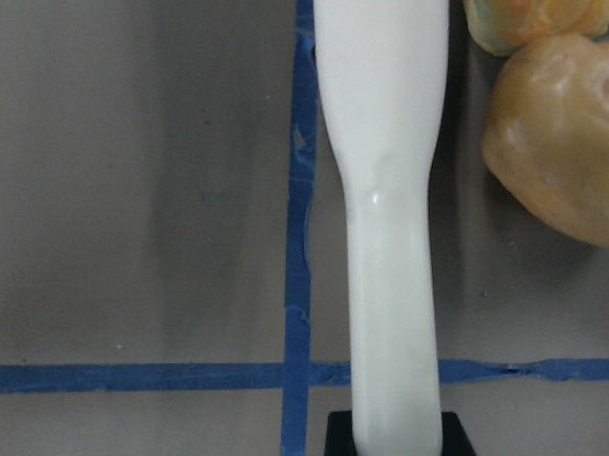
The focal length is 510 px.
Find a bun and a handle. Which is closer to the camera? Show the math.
Bun: pixel (593, 142), depth: about 16.7 cm
Handle: pixel (383, 274), depth: about 14.3 cm
Comparison: 14.3 < 16.7
Closer to the camera: handle
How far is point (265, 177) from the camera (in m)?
0.198
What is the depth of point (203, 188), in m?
0.193
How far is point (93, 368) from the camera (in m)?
0.187
